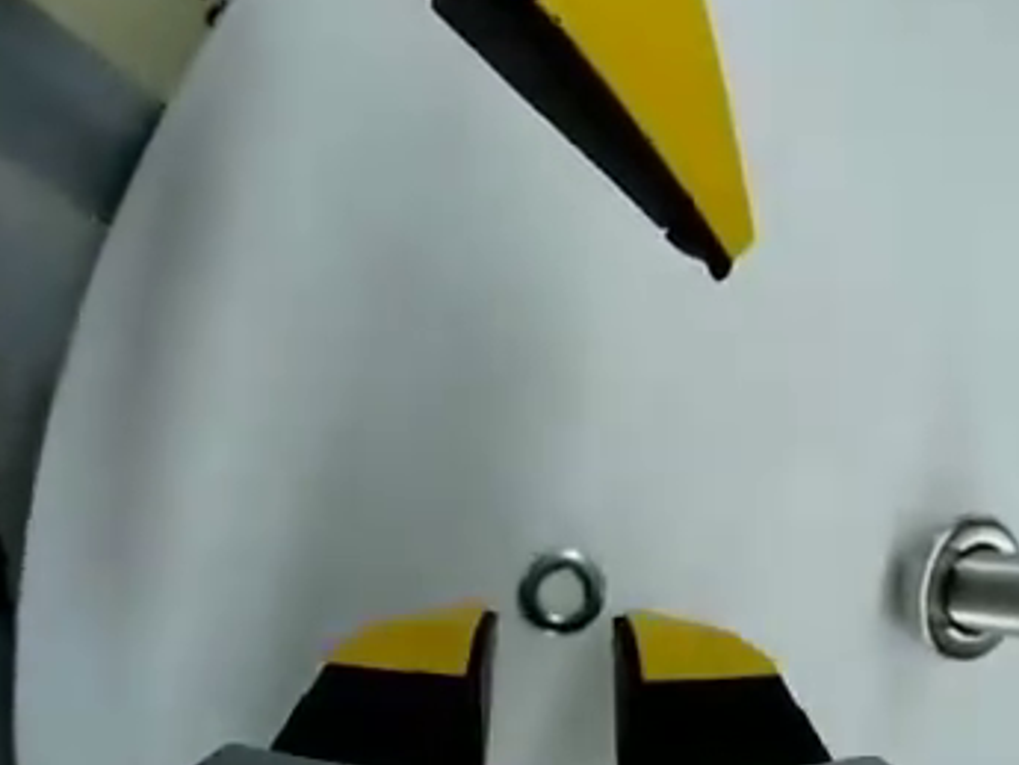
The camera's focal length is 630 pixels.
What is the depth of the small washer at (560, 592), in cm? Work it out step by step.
Actual size ≈ 1.9 cm
Edge pixels: (518, 592), (604, 592)
Size in the image = 604 − 518 = 86 px
Depth = focal length × actual size / size in the image = 630 × 1.9 / 86 = 13.9 cm
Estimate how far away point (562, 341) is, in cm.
14.6
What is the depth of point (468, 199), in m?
0.156
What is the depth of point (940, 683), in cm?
12.2
